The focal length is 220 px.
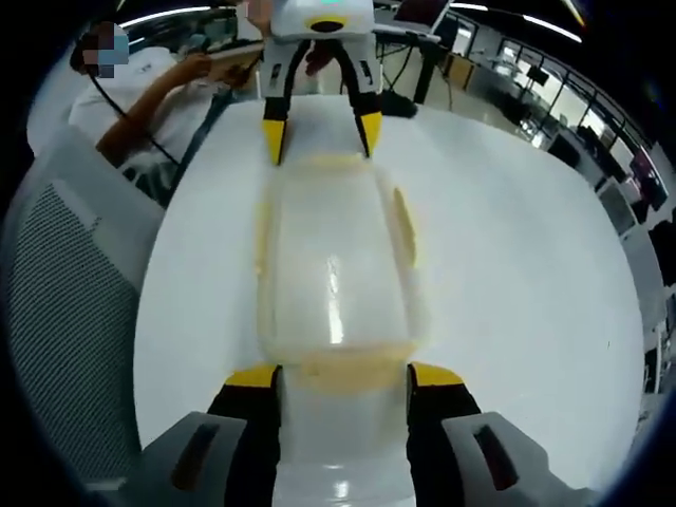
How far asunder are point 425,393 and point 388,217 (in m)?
0.146

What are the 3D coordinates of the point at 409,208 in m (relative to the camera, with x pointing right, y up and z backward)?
(0.062, 0.047, -0.196)

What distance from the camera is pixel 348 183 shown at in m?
0.204

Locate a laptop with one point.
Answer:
[417, 13]

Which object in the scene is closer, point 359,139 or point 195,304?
point 195,304

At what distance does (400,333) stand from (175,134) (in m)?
0.667

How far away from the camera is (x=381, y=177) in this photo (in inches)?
8.39

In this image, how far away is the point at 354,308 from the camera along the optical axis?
0.488 ft

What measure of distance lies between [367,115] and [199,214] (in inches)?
7.25

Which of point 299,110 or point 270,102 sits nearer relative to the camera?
point 270,102

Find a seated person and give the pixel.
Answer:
(144,90)

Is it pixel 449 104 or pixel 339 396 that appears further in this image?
pixel 449 104

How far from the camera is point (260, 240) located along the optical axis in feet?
0.550

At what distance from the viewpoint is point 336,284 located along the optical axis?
0.156 meters

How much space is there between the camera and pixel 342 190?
0.199 m

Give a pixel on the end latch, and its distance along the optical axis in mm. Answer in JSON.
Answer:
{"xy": [340, 375], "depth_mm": 127}

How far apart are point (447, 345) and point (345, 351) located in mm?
74

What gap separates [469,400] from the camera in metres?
0.065

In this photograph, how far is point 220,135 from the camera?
24.1 cm

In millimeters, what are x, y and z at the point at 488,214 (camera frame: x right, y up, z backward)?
(164, 50, -207)
